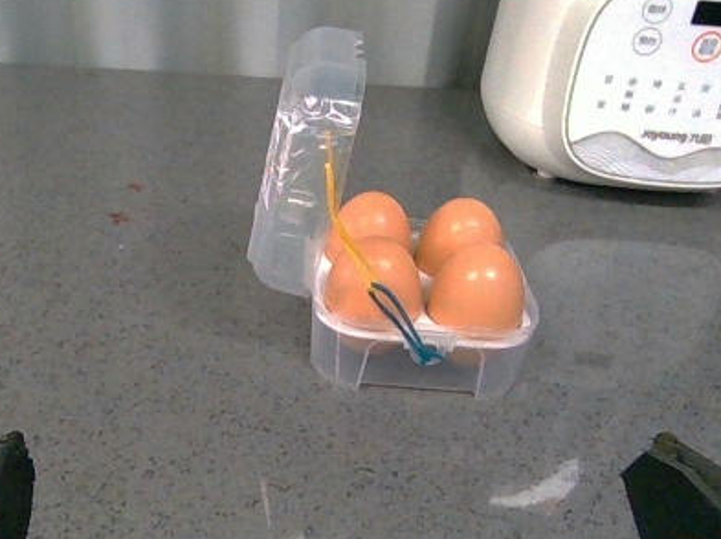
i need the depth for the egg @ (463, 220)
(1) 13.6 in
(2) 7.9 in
1
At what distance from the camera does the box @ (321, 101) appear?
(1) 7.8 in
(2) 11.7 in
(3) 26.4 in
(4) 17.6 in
2
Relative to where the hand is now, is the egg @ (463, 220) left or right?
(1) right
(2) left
1
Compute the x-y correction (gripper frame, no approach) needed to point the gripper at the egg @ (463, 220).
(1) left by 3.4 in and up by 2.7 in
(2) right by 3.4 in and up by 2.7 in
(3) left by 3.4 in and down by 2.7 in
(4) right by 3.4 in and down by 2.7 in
4
